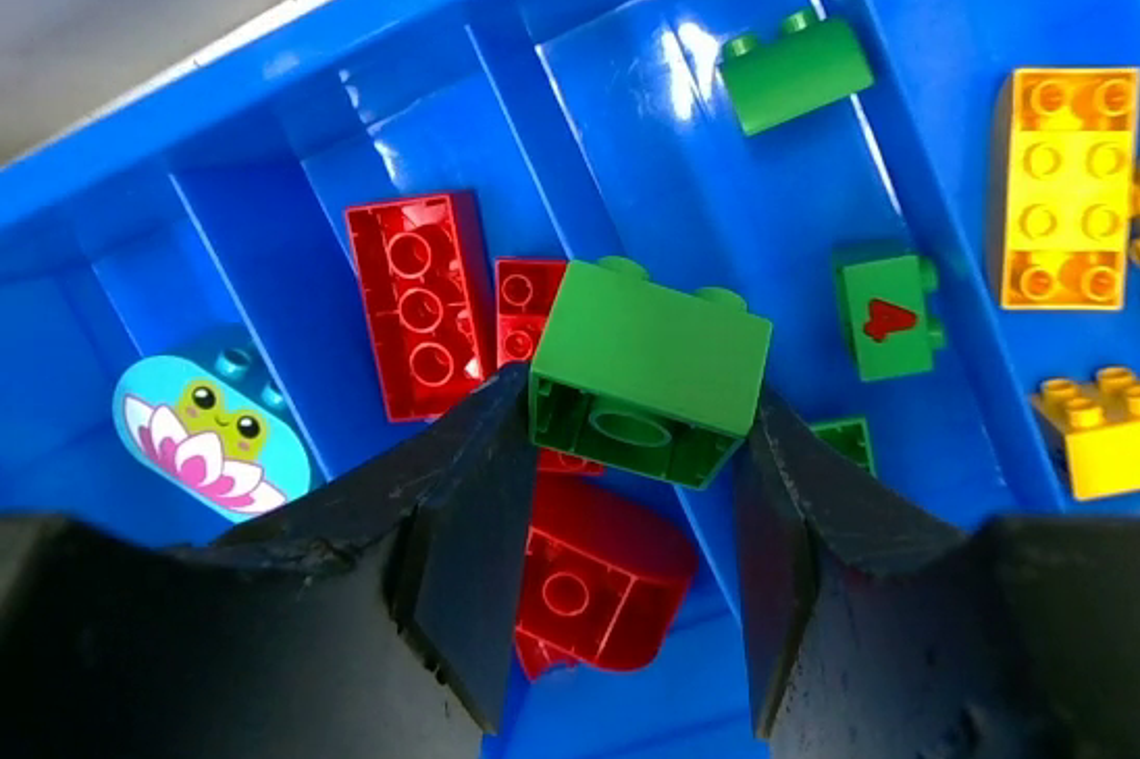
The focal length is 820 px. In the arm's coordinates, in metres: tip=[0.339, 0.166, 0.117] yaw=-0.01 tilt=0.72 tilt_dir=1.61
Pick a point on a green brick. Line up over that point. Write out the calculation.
Green brick: pixel (645, 367)
Going straight down, the gripper lands at: (632, 387)
Gap right in the picture ≈ 0.005 m
Gap up in the picture ≈ 0.013 m
Picture right, in the arm's axes = (cos(yaw), sin(yaw)) = (cos(-0.01), sin(-0.01)) = (1.000, -0.010)
Picture up, in the arm's axes = (-sin(yaw), cos(yaw)) = (0.010, 1.000)
Move = gap right × picture right + gap up × picture up = 0.005 × (1.000, -0.010) + 0.013 × (0.010, 1.000) = (0.005, 0.013) m
Target = tip + move = (0.339, 0.166) + (0.005, 0.013) = (0.344, 0.179) m
Length of the move = √(0.005² + 0.013²) = 0.014 m
Lined up to begin with (within 0.02 m)? 0.014 < 0.02, so yes
